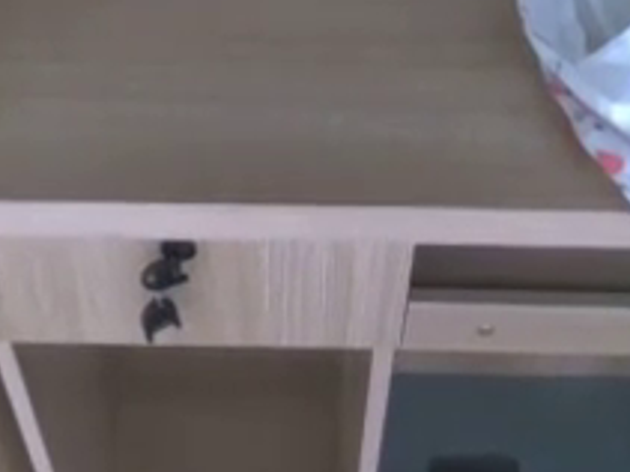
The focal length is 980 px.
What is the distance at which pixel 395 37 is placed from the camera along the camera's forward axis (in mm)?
648

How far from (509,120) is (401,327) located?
0.472ft

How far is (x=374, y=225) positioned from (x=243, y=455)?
0.544 metres

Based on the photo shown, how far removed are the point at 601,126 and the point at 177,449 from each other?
2.096 ft

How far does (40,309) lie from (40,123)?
116mm

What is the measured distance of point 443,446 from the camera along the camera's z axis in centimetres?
115.9

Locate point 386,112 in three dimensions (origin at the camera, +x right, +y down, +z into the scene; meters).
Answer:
(0.042, -0.073, 0.597)

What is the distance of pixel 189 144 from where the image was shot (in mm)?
568

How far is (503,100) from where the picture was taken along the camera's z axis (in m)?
0.608

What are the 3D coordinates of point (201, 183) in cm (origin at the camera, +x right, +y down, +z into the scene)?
(-6.5, -2.8, 54.7)

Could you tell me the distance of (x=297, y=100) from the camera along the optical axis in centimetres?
60.0

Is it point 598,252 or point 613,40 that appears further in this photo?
point 598,252

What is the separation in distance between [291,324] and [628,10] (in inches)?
10.66

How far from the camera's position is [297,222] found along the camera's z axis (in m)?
0.542

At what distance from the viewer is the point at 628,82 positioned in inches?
19.58

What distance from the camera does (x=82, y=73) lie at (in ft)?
1.998

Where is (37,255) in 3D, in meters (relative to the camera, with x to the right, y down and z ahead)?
(-0.164, 0.012, 0.568)

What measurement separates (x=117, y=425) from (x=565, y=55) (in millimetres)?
654

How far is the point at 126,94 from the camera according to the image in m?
0.597
